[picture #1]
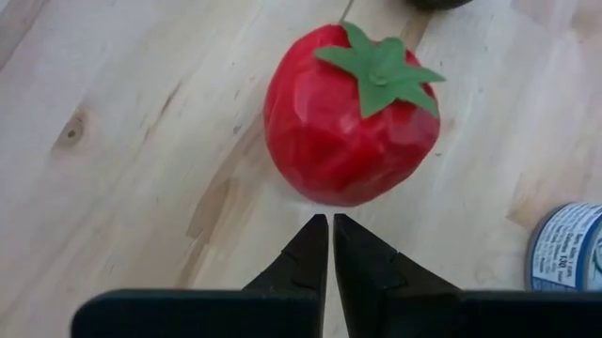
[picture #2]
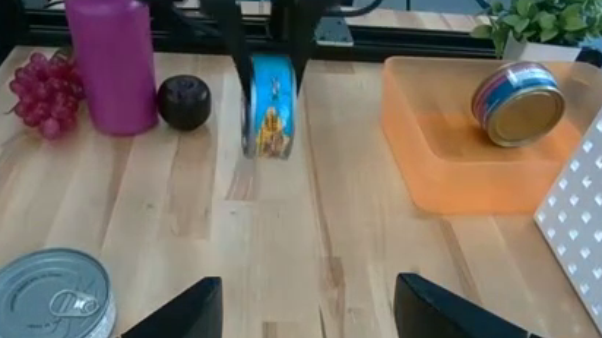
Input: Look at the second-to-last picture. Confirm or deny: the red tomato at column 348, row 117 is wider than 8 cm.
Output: no
